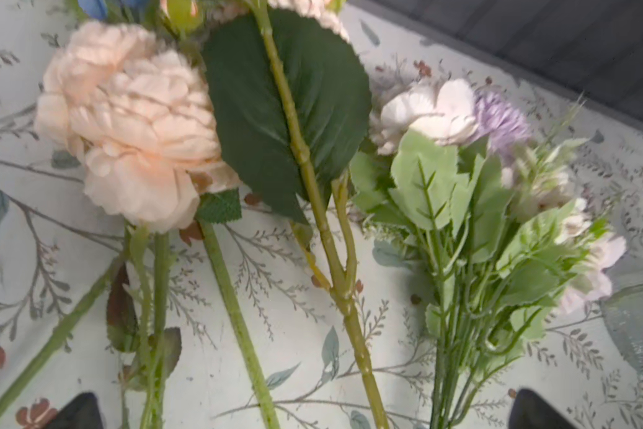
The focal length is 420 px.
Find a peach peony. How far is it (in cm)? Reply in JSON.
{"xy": [133, 127], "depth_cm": 15.7}
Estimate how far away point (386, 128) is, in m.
0.228
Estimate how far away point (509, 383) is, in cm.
27.1
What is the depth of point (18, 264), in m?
0.199
